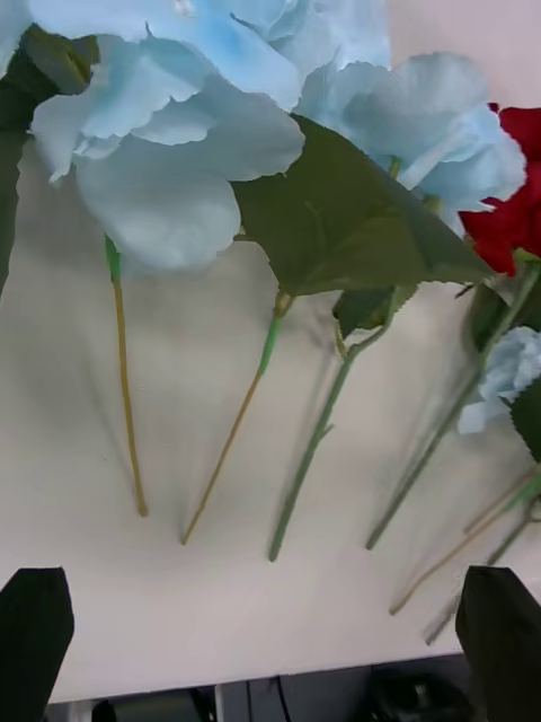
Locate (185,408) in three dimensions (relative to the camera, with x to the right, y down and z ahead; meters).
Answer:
(-0.048, 0.028, 0.256)

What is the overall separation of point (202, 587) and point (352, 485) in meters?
0.13

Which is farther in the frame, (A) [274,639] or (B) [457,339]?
(A) [274,639]

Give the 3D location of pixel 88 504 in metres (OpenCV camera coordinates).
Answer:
(-0.104, 0.083, 0.255)

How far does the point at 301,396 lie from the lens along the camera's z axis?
28.3cm

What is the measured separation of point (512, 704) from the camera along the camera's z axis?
0.267 ft

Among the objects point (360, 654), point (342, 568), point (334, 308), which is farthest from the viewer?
point (360, 654)

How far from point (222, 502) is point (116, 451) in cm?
8.1

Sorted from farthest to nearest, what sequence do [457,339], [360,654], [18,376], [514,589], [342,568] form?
[360,654] → [342,568] → [457,339] → [18,376] → [514,589]

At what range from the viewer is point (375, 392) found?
1.001ft

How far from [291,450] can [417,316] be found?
0.12 m

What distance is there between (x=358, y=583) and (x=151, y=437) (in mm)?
244

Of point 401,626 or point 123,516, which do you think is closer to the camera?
point 123,516

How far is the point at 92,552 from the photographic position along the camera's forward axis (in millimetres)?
268

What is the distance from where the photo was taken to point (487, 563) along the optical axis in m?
0.45

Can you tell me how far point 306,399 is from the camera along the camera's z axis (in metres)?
0.29

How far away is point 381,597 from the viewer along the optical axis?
0.40 meters

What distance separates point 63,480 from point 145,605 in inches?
4.71

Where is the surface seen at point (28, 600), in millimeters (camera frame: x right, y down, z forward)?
(-50, 50, 91)

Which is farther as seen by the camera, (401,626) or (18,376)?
(401,626)

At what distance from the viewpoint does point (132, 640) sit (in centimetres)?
30.8

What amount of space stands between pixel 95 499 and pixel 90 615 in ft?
0.30

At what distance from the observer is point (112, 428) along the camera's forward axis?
24.3cm
